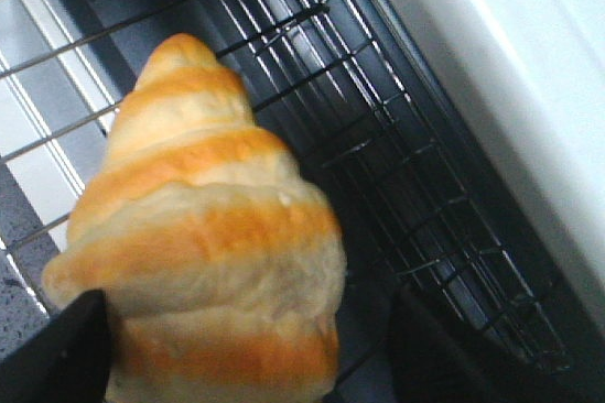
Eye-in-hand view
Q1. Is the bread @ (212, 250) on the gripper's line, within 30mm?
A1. Yes.

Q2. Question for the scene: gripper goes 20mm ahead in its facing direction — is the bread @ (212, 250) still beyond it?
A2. No.

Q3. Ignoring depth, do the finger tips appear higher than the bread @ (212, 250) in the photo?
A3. No.

